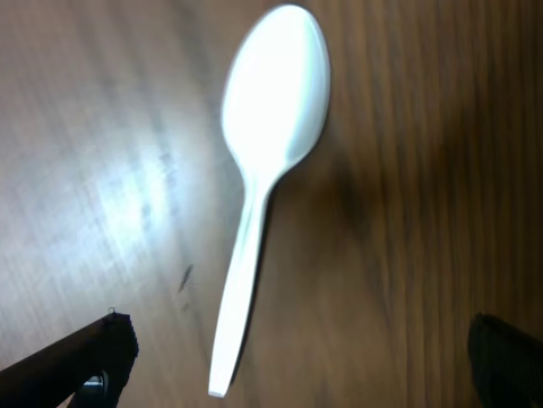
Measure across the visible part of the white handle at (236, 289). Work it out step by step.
Real size ≈ 1.2 cm
Edges: (224, 287), (252, 293)
Size in the image = √((252 − 224)² + (293 − 287)²) = 29 px
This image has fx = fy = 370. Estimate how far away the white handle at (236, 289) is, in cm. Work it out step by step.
Distance from the camera = focal length × real size / size in the image = 370 × 1.2 / 29 = 15.3 cm
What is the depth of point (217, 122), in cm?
14.2
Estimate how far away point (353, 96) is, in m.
0.139
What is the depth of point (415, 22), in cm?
13.2
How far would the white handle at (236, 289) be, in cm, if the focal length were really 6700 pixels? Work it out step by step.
Distance from the camera = focal length × real size / size in the image = 6700 × 1.2 / 29 = 277.2 cm
